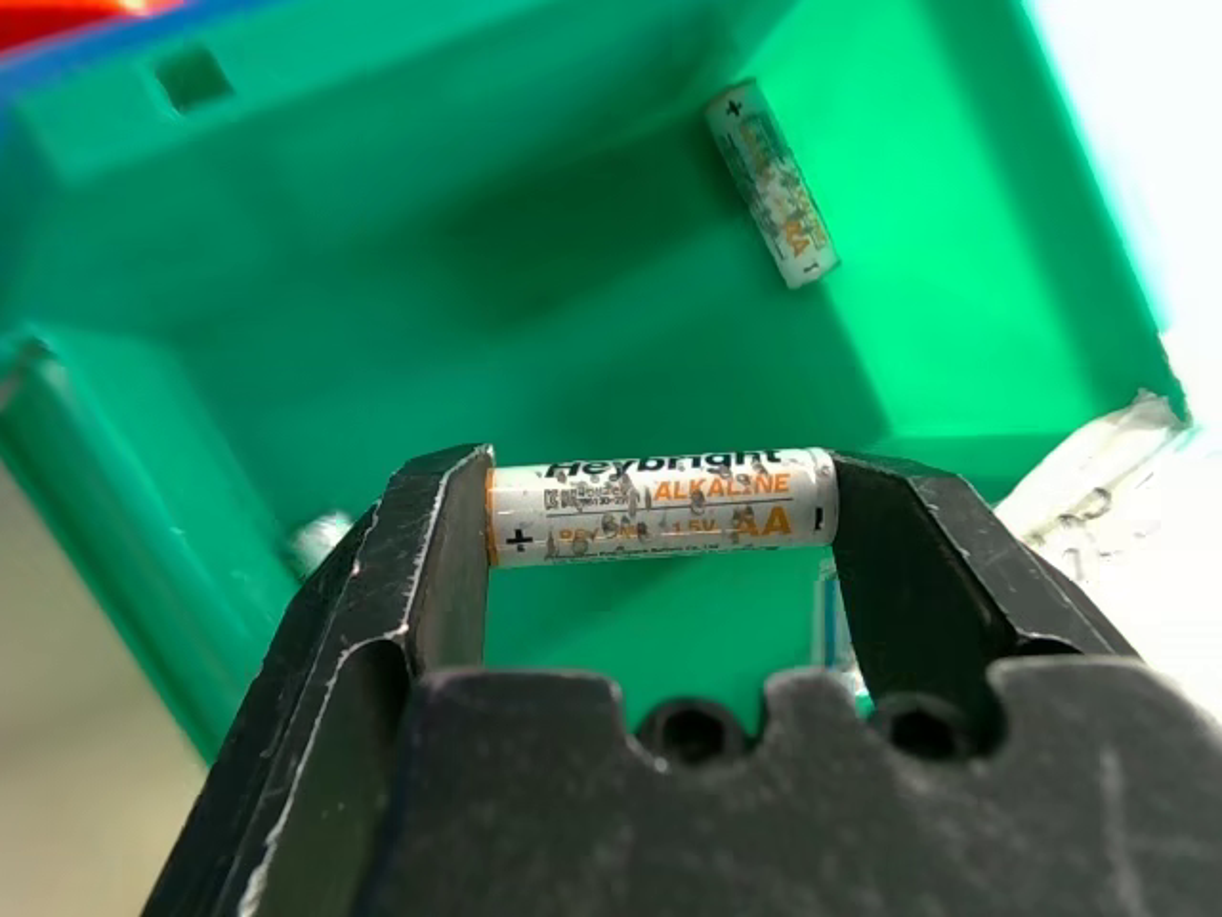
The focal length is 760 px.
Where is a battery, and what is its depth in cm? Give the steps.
Location: (770, 497)
Endpoints: (488, 517), (837, 493)
Span in pixels = √((837 - 488)² + (517 - 493)²) = 350 px
True span ≈ 4.6 cm
Distance from the camera = focal length × true span / span in pixels = 760 × 4.6 / 350 = 10.0 cm
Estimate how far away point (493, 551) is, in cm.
10.1
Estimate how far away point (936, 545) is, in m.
0.071
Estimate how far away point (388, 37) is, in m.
0.096
